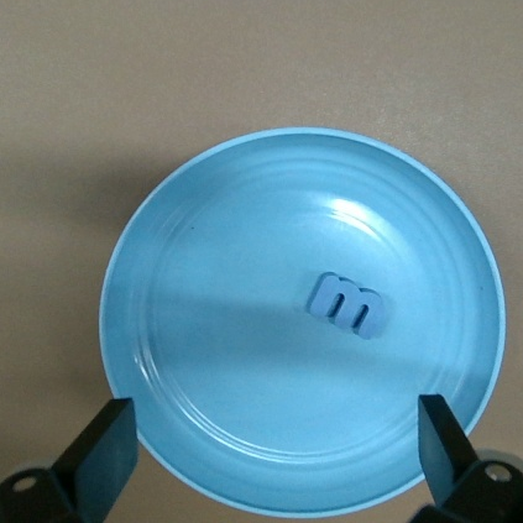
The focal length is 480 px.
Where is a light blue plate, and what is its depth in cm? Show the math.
Position in the image: (302, 282)
Edges: (160, 462), (441, 180)
Span in pixels = sqrt((441 - 160)^2 + (462 - 180)^2) = 398 px
True span ≈ 19.4 cm
Distance from the camera = focal length * true span / span in pixels = 480 * 19.4 / 398 = 23.4 cm
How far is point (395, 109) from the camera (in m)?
0.241
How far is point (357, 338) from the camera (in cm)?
25.2
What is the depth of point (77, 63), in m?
0.234
